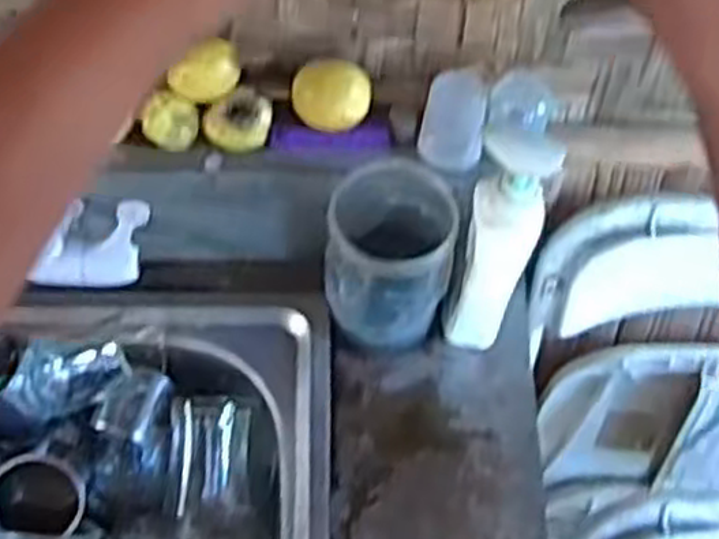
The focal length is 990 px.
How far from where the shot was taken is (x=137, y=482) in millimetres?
828

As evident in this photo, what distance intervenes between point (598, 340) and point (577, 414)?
0.320ft

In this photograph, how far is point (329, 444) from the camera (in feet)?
2.607

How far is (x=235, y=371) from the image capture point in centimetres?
85.6

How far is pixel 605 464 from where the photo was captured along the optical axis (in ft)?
3.448

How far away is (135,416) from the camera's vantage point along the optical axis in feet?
2.768

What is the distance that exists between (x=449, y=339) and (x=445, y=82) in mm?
220

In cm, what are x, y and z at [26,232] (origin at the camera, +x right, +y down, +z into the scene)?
(-11.0, -1.2, 33.0)

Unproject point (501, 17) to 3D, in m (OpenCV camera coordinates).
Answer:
(0.113, -0.200, 0.775)

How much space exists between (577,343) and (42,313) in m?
0.520

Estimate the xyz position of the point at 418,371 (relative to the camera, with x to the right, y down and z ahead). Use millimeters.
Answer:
(50, 87, 840)

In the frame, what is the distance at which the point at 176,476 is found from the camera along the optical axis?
2.707ft

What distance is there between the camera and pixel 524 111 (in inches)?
30.93

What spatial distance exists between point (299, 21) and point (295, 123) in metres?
0.080

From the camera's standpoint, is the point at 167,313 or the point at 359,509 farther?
the point at 167,313

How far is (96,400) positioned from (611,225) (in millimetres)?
470

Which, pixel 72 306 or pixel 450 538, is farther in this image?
pixel 72 306

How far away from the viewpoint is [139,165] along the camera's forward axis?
807mm

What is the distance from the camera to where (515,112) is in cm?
78.8

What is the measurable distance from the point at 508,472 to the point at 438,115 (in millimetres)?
294
